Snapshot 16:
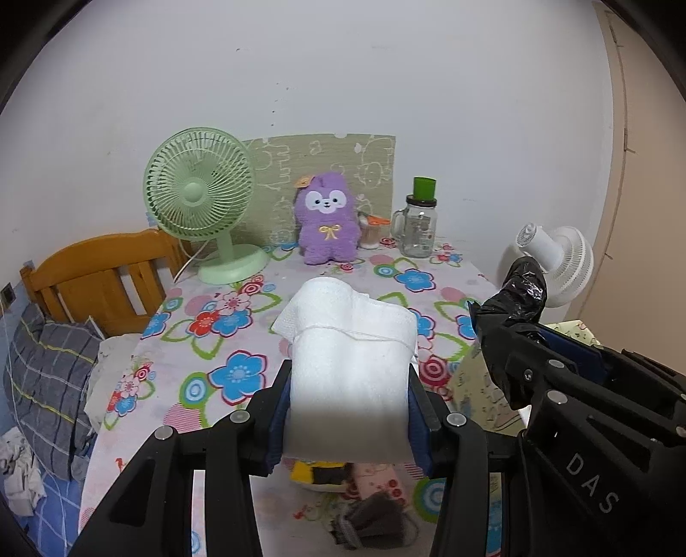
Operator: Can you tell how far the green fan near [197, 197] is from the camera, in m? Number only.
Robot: 0.371
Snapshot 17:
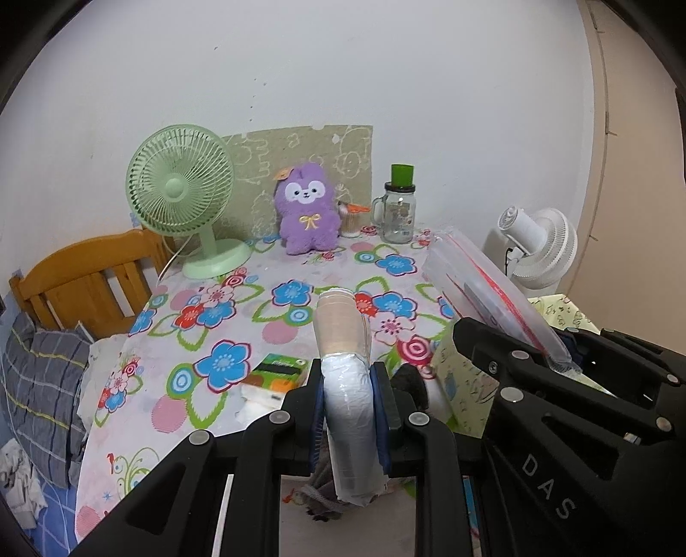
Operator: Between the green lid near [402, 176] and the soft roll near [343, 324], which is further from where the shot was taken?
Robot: green lid
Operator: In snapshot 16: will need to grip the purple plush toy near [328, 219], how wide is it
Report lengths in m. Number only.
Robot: 0.137
